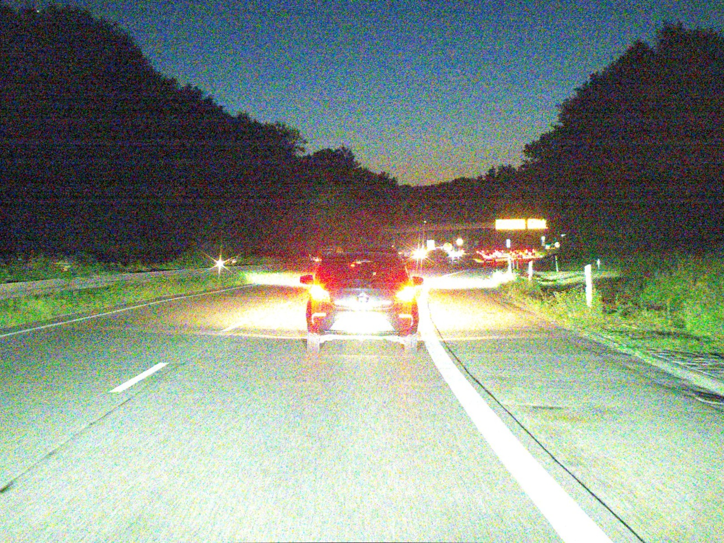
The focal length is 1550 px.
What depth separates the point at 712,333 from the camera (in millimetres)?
26866

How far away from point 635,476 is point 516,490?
122 centimetres

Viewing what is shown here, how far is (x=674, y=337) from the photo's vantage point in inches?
1038

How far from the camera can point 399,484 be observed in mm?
10129

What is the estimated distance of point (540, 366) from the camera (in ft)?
68.1

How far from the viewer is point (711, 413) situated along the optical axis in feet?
50.1

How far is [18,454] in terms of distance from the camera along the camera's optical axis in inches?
443

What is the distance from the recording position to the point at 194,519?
8.77m

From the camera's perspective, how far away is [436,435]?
41.9 ft

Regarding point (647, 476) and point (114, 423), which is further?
point (114, 423)

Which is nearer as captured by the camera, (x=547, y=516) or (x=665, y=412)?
(x=547, y=516)

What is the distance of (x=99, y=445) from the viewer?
11.8m

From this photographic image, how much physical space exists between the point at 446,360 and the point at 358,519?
12996 mm

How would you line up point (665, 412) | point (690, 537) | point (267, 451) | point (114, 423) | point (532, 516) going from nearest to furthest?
point (690, 537) → point (532, 516) → point (267, 451) → point (114, 423) → point (665, 412)

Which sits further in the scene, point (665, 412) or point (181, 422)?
point (665, 412)

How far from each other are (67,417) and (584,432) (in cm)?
455

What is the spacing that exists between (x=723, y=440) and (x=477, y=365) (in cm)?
801

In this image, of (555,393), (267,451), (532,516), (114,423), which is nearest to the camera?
(532,516)

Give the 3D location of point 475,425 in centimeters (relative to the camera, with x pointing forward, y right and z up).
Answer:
(1359, 100, -134)

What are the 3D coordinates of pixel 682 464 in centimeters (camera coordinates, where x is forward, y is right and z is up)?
(1134, 234, -140)

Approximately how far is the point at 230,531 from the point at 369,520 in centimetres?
85

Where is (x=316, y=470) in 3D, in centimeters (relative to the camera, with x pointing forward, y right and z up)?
(1067, -32, -136)

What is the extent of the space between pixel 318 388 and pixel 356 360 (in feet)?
13.5
